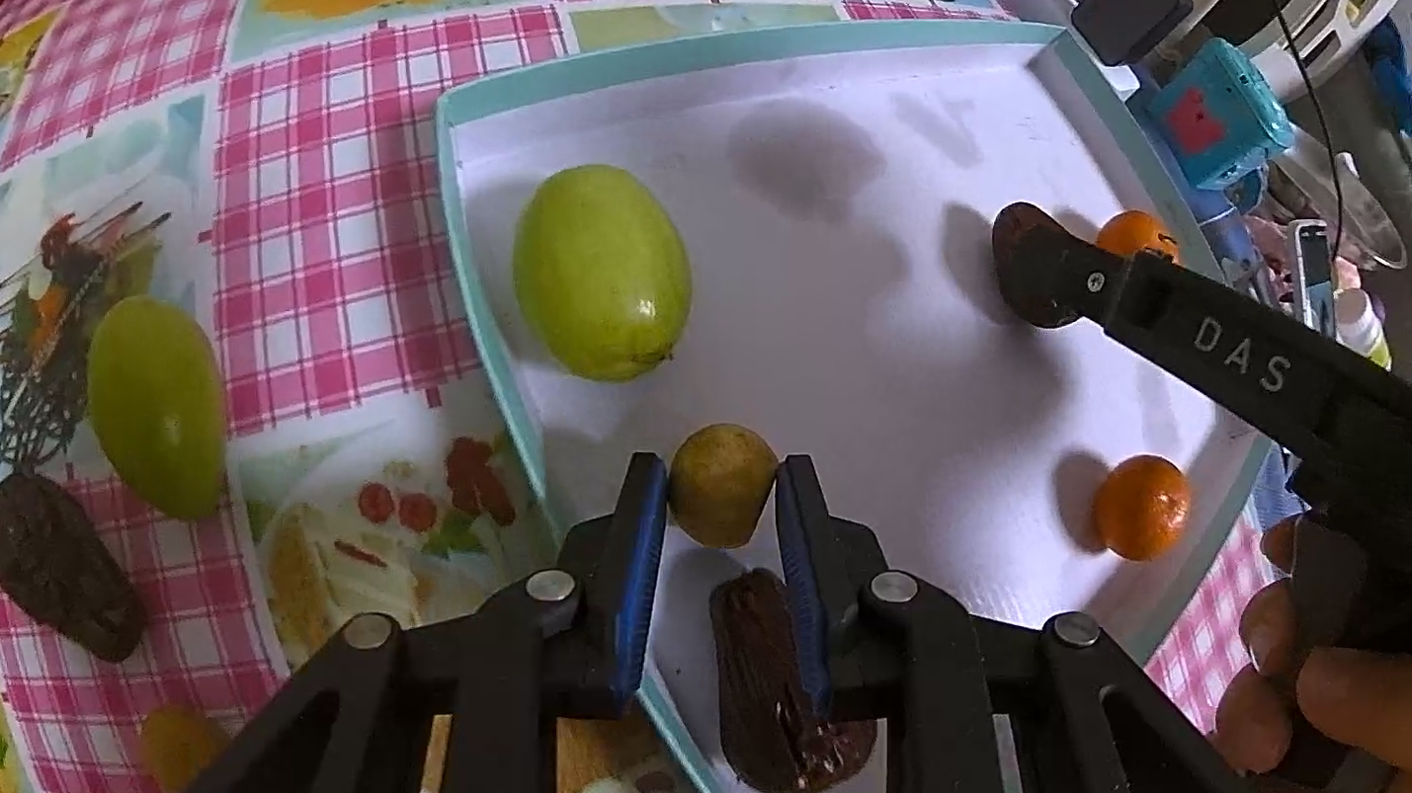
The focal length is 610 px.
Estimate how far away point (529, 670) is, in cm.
6.2
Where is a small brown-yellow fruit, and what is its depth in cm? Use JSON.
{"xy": [722, 469], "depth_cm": 12.0}
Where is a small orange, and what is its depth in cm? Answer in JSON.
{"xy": [1145, 501], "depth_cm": 15.0}
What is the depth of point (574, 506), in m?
0.13
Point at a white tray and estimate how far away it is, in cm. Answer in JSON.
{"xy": [832, 175], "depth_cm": 19.4}
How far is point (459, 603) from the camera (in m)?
0.12
